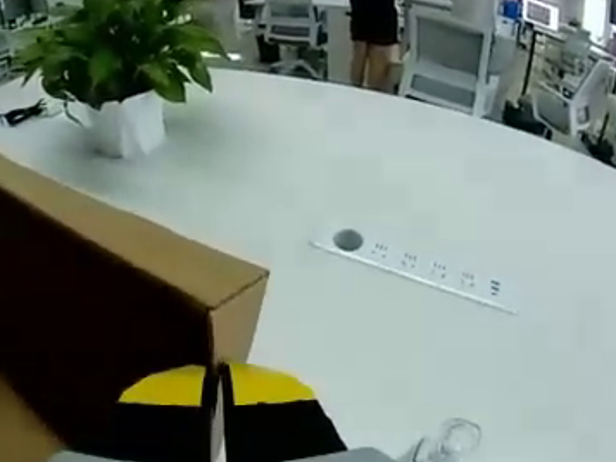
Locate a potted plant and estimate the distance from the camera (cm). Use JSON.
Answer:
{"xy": [116, 57], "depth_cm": 45.1}

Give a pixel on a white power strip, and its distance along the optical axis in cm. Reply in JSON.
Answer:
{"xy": [423, 268], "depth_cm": 45.6}

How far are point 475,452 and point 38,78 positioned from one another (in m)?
1.754

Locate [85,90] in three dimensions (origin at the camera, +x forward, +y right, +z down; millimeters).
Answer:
(496, -366, -240)

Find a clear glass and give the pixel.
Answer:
[444, 447]

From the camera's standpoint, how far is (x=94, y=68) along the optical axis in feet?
1.347

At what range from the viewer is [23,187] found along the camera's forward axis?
14.4 cm

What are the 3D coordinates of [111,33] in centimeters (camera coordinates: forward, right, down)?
(46.3, -30.3, -32.4)

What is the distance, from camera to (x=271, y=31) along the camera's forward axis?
117.71 inches

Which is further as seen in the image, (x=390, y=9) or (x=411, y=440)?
(x=390, y=9)

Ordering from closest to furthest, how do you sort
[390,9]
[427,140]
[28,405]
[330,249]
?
1. [28,405]
2. [330,249]
3. [427,140]
4. [390,9]

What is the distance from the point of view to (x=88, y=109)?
544mm

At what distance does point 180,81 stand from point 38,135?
1.543 ft

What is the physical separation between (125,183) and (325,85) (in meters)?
0.617

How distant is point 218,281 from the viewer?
0.109 m

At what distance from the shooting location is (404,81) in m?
1.881

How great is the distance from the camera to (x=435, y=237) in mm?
502

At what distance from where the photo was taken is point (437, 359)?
0.359 metres

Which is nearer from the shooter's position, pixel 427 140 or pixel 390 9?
pixel 427 140

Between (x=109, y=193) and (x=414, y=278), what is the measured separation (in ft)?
1.593
